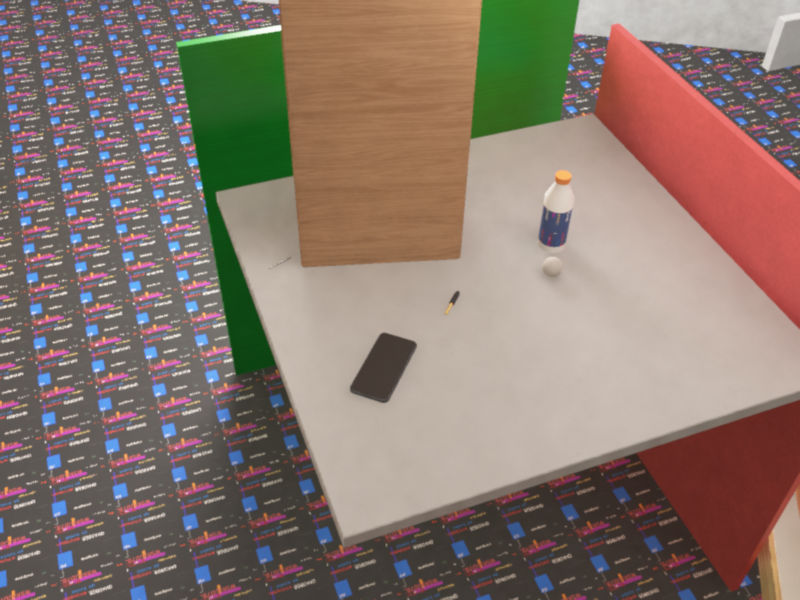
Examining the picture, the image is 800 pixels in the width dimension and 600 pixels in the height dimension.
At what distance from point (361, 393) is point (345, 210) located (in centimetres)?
36.1

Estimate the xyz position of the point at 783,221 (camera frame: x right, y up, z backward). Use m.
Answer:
(0.709, 0.145, -1.633)

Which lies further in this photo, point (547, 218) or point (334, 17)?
point (547, 218)

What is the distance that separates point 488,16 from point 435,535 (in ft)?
4.141

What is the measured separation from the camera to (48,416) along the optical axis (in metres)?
2.453

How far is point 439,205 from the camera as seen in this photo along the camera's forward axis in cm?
167.2

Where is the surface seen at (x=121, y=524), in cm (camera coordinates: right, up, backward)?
(-69.8, -56.3, -221.5)

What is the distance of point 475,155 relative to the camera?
2028 millimetres

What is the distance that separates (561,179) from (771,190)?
0.387 m

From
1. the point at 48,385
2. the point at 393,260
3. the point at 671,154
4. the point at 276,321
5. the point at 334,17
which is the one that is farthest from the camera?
the point at 48,385

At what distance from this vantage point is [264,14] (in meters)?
4.156

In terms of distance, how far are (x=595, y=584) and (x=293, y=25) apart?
1.475m

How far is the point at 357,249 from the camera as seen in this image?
172.9cm

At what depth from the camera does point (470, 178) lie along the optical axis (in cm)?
196.5

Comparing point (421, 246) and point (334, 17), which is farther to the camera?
point (421, 246)

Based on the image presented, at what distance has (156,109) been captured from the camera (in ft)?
11.695

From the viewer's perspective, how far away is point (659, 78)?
1889 millimetres

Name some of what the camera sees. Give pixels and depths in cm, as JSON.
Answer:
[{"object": "bottle", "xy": [556, 214], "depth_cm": 172.2}, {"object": "ball", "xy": [552, 266], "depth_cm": 171.1}]
